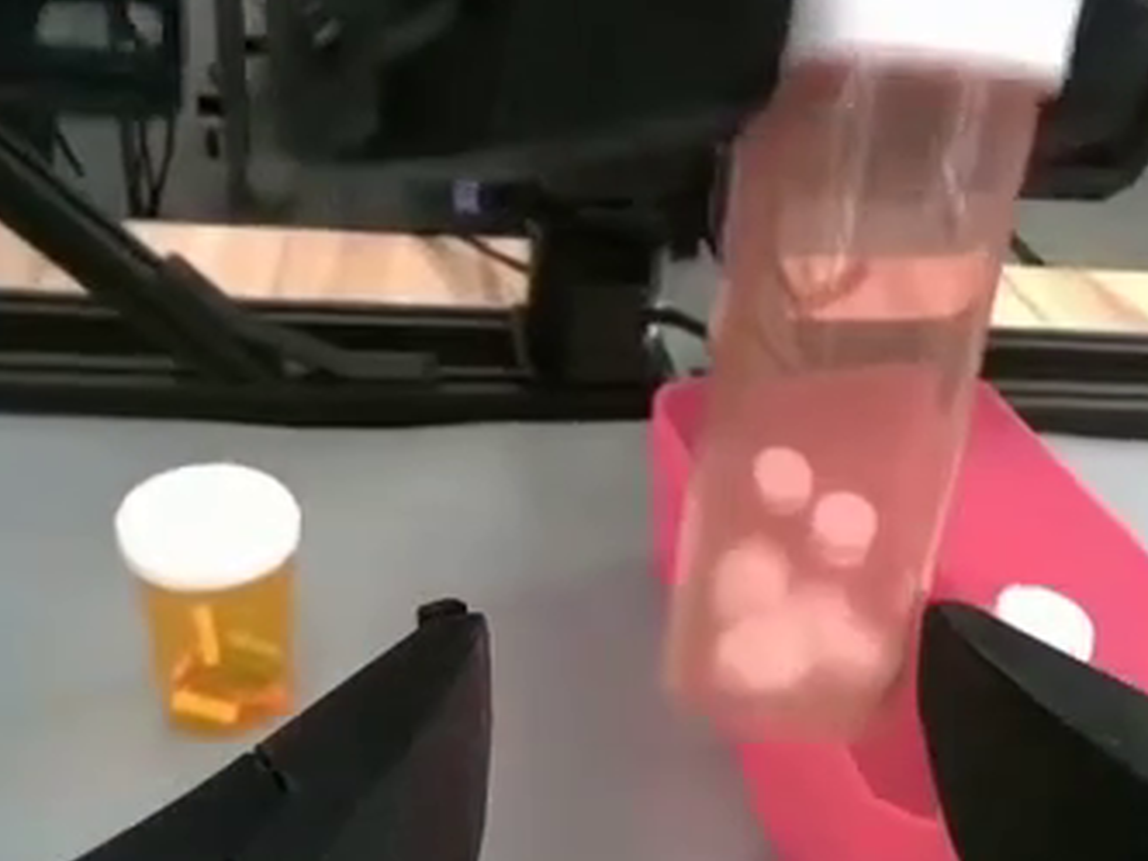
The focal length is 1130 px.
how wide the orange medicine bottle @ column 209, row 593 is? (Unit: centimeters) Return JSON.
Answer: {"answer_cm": 3.8}
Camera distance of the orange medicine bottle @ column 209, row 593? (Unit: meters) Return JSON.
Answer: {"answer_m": 0.287}
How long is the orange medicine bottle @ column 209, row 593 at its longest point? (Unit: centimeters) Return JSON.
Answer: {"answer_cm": 7.6}
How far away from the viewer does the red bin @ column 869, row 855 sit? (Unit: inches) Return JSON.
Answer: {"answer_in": 9.9}
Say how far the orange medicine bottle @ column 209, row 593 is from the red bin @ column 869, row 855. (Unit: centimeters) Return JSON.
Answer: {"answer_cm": 17.3}
